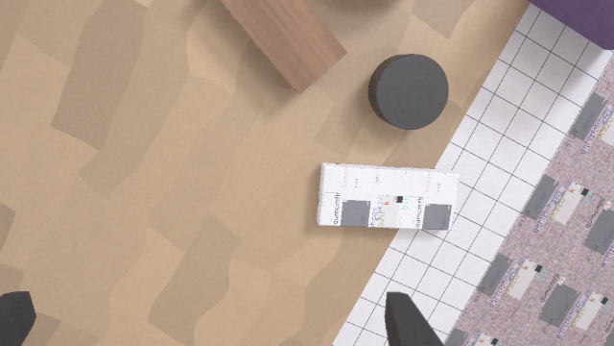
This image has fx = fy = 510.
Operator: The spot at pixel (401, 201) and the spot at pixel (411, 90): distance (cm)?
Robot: ~7.3 centimetres.
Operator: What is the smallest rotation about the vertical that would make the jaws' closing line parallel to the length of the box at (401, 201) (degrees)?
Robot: ~5°.
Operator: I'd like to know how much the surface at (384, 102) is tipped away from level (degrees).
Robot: ~1°.
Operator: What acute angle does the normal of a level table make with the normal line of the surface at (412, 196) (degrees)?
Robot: ~0°.
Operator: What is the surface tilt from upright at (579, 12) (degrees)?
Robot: ~0°.
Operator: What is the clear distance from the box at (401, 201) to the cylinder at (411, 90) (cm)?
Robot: ~2.8 centimetres.
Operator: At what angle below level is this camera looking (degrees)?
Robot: ~75°.
